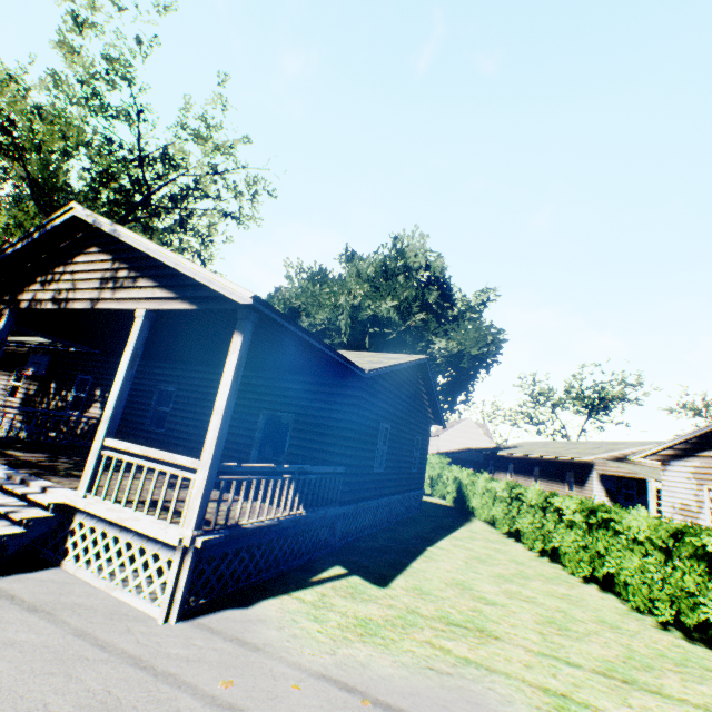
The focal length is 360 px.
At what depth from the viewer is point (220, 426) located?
5320mm

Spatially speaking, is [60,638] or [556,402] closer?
[60,638]

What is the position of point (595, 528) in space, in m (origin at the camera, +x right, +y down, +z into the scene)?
(7.17, 5.17, 10.65)

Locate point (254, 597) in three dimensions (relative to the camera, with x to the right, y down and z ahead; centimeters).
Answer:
(-168, 400, 589)

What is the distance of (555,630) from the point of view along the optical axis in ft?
22.0

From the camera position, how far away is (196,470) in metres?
11.5

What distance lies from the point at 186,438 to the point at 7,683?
8976 mm

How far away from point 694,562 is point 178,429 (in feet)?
46.0

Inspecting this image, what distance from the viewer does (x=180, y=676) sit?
3832mm

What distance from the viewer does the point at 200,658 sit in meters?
4.19

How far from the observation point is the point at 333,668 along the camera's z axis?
4434 millimetres

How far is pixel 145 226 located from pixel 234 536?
87.6ft

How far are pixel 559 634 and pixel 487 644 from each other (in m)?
1.88

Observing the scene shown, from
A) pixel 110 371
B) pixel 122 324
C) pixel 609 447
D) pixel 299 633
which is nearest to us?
pixel 299 633

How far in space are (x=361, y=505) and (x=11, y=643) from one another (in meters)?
7.60

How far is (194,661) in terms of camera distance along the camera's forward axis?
4.11m

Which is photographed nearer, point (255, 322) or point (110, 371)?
point (255, 322)

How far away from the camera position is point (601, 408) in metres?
49.7

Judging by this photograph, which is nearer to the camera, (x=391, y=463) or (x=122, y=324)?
(x=122, y=324)

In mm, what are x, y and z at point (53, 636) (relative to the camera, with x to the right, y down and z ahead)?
(-3483, 3239, 4105)

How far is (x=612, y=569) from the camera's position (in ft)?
30.3

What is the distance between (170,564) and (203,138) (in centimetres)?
2345

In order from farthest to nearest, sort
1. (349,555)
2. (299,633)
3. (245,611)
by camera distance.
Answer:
(349,555) → (245,611) → (299,633)
